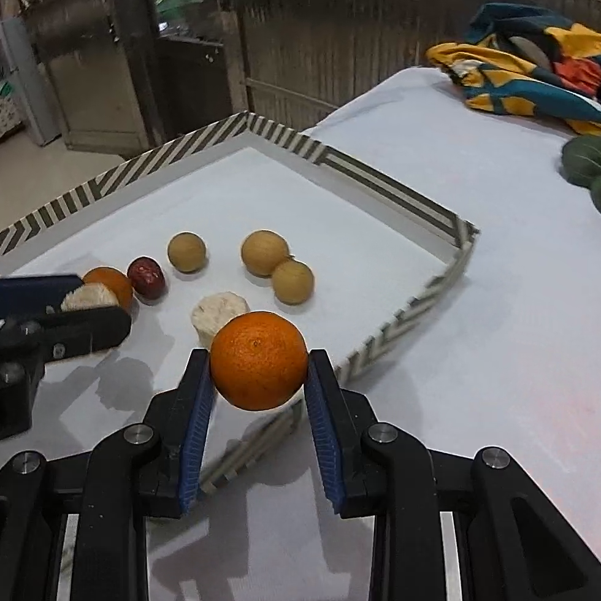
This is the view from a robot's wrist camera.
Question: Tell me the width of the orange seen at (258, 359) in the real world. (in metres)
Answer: 0.030 m.

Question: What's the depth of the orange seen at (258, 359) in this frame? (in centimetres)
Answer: 10.8 cm.

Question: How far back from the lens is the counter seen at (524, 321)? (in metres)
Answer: 0.181 m.

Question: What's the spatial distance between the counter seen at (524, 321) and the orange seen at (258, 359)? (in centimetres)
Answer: 17.7 cm.

